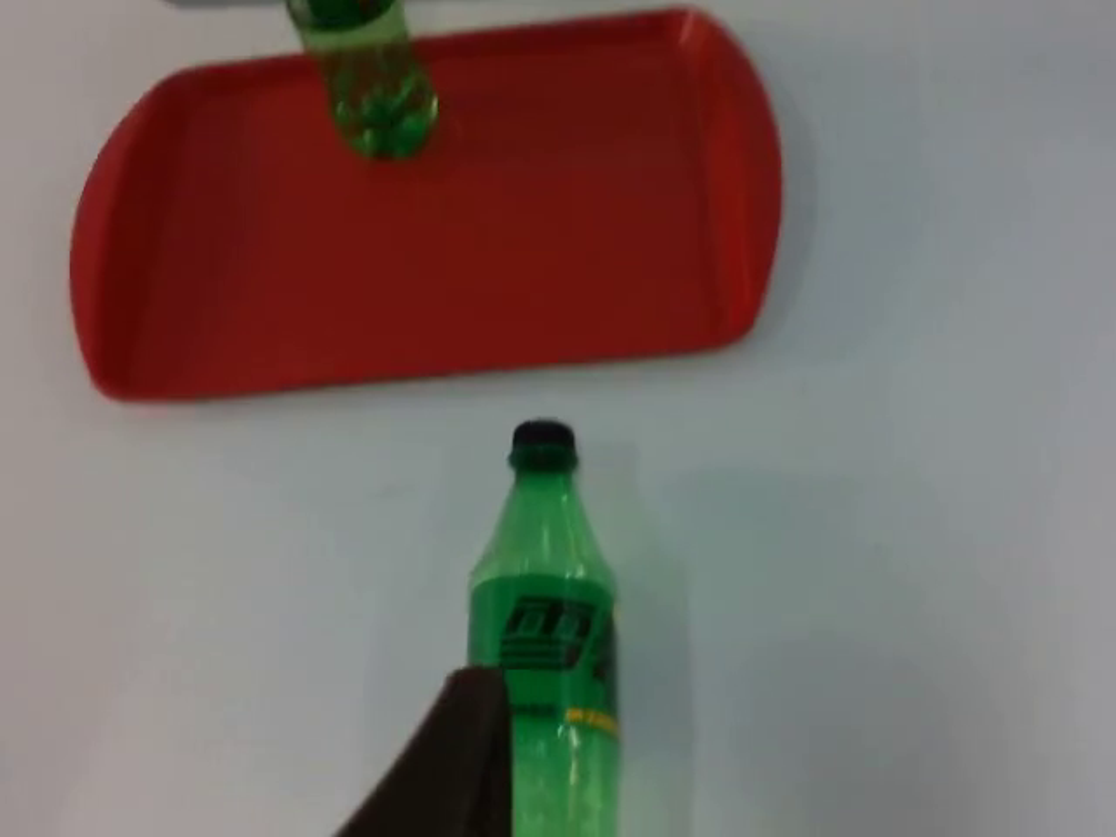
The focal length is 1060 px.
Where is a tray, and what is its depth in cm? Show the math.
Position in the image: (583, 217)
Opposite edges: (73, 238), (778, 172)
Size in pixels = √((778 - 73)² + (238 - 172)²) = 708 px
Real size ≈ 38.4 cm
Distance from the camera = focal length · real size / size in pixels = 1060 · 38.4 / 708 = 57.5 cm
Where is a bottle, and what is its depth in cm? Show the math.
Position in the image: (544, 585)
Opposite edges: (470, 631), (613, 627)
Size in pixels = √((613 - 470)² + (631 - 627)²) = 143 px
Real size ≈ 5.6 cm
Distance from the camera = focal length · real size / size in pixels = 1060 · 5.6 / 143 = 41.5 cm
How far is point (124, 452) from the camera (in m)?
0.543
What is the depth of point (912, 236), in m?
0.547
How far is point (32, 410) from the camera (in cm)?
56.5
